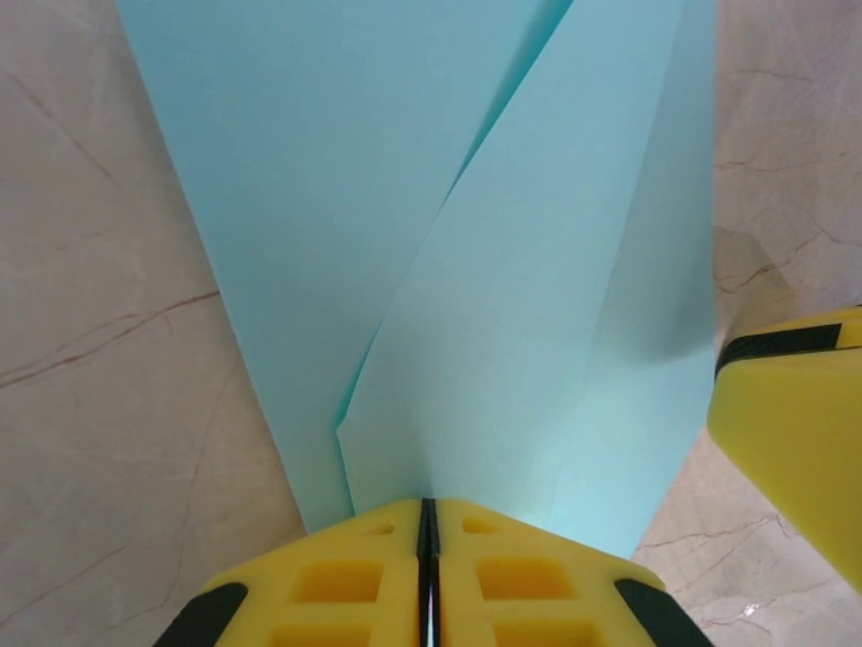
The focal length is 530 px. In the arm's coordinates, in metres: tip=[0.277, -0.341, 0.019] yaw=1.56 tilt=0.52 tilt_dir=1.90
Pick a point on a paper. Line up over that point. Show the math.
Paper: pixel (534, 384)
Going straight down, the gripper lands at: (425, 522)
Error right in the picture ≈ 0.021 m
Error up in the picture ≈ 0.023 m
Picture right, in the arm's axes = (cos(yaw), sin(yaw)) = (cos(1.56), sin(1.56)) = (0.011, 1.000)
Picture up, in the arm's axes = (-sin(yaw), cos(yaw)) = (-1.000, 0.011)
Move = error right × picture right + error up × picture up = 0.021 × (0.011, 1.000) + 0.023 × (-1.000, 0.011) = (-0.023, 0.021) m
Goal = tip + move = (0.277, -0.341) + (-0.023, 0.021) = (0.254, -0.320) m
Length of the move = √((-0.023)² + 0.021²) = 0.031 m
Lined up to begin with (within 0.02 m)? 0.031 ≥ 0.02, so no
